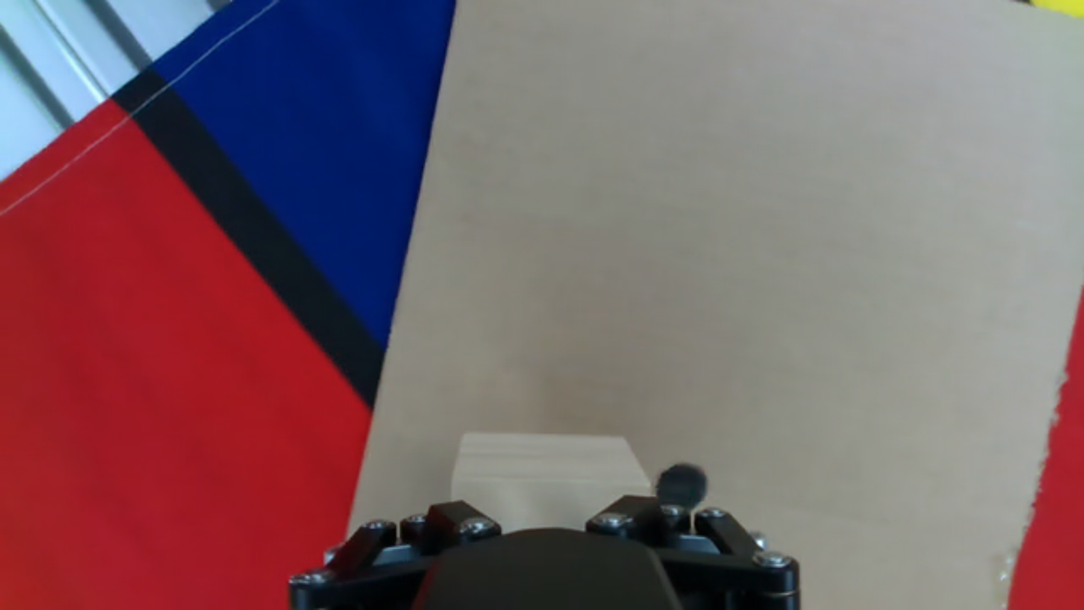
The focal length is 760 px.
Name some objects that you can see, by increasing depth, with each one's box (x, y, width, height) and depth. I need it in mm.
1. cardboard sheet: [354, 0, 730, 610], 326 mm
2. black round knob: [655, 463, 53, 47], 327 mm

